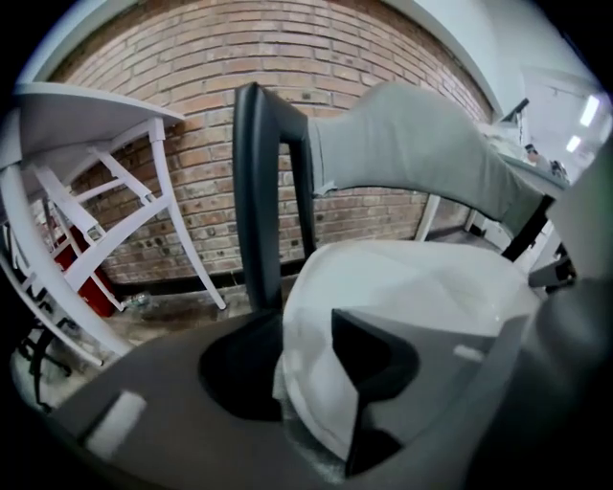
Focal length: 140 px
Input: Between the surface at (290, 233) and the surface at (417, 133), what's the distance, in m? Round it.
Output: approximately 0.57 m
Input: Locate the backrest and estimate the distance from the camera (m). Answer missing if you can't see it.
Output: (413, 153), 0.26 m
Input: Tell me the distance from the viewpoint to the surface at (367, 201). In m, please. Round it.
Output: approximately 0.67 m
